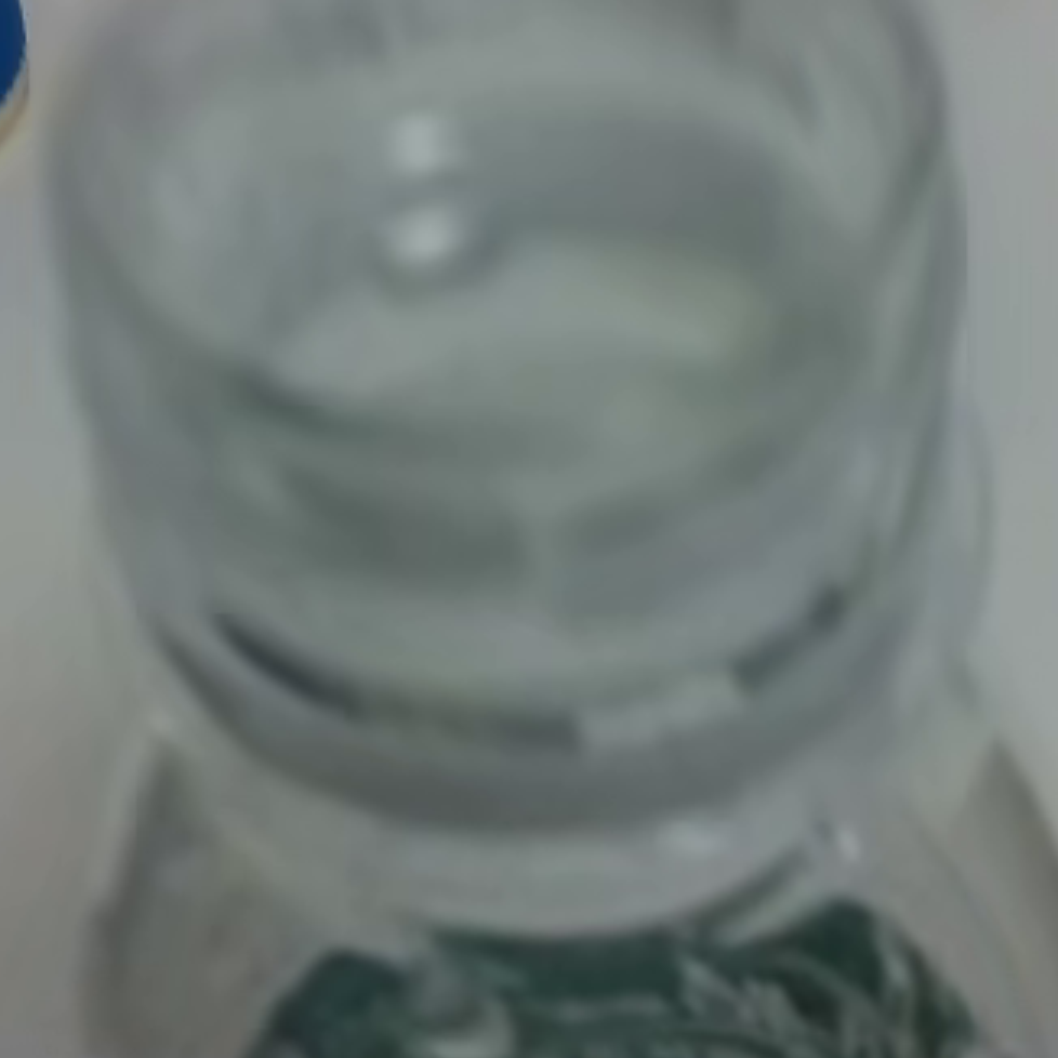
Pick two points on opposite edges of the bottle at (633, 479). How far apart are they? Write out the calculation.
Physical size ≈ 13.1 cm
Edges: (104, 500), (980, 466)
Apparent size = √((980 − 104)² + (500 − 466)²) = 877 px
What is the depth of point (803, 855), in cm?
25.2
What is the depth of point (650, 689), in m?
0.269
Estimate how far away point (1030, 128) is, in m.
0.346
